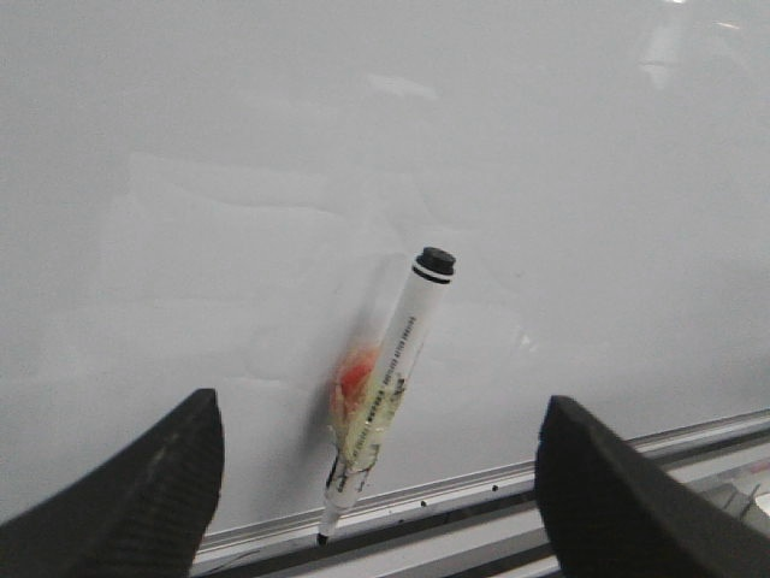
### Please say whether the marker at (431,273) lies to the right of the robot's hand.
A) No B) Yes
B

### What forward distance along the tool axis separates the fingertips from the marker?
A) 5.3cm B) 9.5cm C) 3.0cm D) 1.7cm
B

